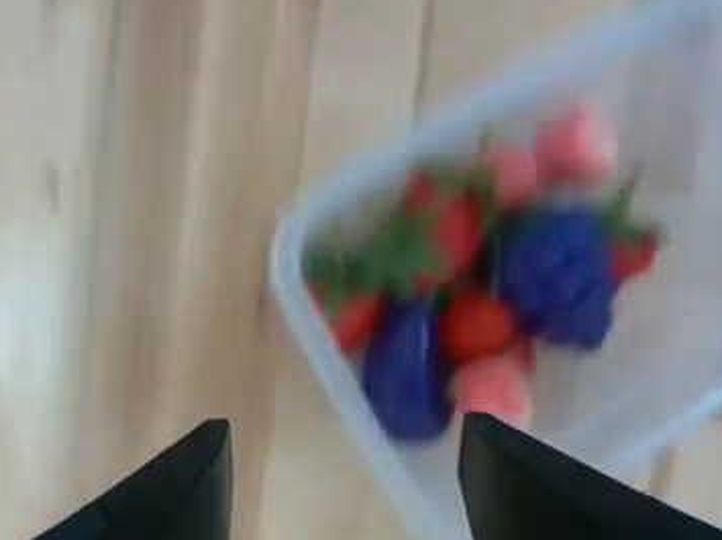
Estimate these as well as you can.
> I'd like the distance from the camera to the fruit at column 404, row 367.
The fruit at column 404, row 367 sits about 9.4 inches away.
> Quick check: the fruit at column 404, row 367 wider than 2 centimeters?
yes
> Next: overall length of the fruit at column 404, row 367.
close to 2.0 inches
